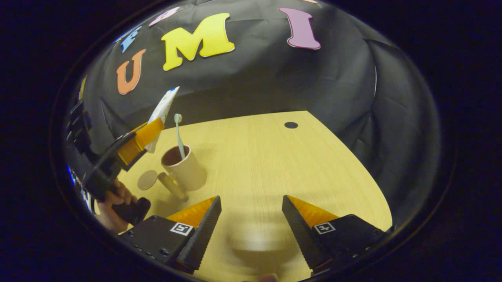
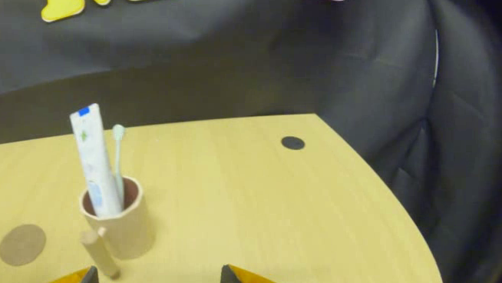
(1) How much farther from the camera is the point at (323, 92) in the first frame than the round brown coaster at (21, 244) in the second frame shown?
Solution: 234 mm
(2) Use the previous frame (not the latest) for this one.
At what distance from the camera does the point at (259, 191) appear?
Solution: approx. 254 mm
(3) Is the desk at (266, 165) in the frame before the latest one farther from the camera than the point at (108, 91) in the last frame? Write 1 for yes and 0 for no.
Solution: 0
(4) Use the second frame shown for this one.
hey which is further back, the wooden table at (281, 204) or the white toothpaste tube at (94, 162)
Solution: the wooden table
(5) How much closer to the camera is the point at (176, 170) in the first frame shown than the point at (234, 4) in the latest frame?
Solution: 240 mm
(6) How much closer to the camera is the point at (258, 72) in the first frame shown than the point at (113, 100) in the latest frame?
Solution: 98 mm
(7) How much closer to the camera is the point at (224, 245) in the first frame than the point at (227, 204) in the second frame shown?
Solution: 201 mm
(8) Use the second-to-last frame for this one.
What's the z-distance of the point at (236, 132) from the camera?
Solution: approx. 444 mm
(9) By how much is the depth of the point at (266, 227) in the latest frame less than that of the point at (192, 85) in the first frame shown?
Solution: 92 mm
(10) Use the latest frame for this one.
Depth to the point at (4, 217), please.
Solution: approx. 251 mm
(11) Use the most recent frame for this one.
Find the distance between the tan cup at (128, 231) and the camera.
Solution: approx. 224 mm
